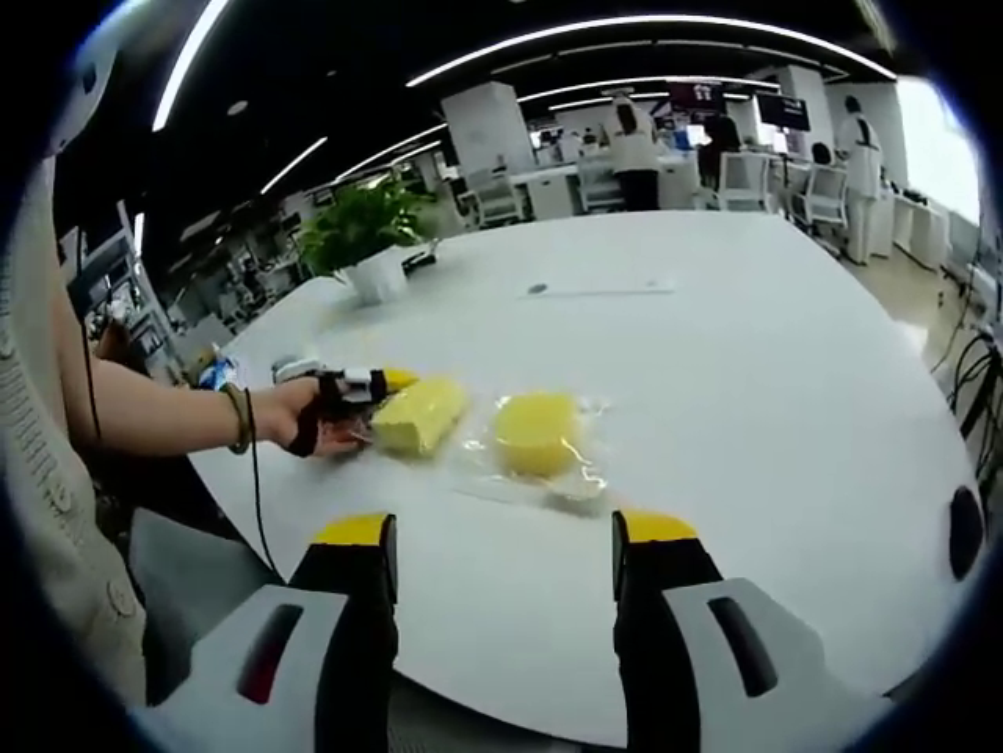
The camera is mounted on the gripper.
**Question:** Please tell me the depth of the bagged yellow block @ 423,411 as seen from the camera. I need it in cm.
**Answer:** 34.6cm from the camera.

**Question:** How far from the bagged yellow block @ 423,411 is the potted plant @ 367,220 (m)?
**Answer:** Around 0.584m, point to point.

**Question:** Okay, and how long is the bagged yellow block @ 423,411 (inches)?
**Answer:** I'd say 4.4in.

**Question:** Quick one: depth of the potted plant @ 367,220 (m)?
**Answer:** Approximately 0.690m.

